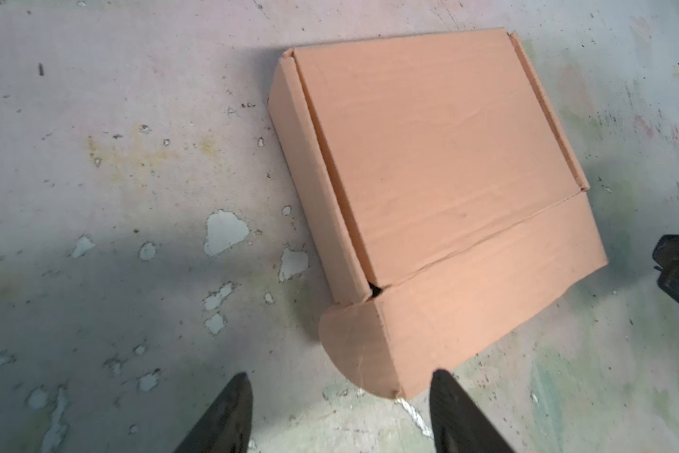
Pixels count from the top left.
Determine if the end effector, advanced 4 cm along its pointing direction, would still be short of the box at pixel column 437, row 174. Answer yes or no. yes
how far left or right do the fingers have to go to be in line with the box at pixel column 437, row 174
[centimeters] right by 4.8 cm
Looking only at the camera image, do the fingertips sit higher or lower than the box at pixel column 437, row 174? lower
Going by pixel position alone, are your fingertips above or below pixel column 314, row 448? above
